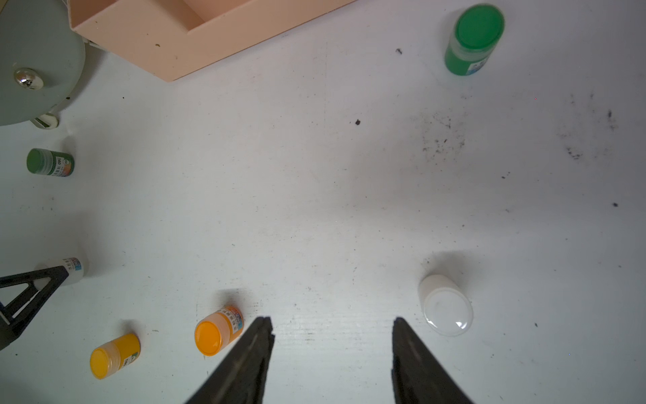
1. What is the depth gap between the gripper fingertips and the green can @ (476, 34), along the approach direction only?
5.3 inches.
2. hmm, the green can @ (476, 34)... left of my hand or right?
Right.
3. in the cam frame, jaws up or down toward the green can @ (476, 34)
Up.
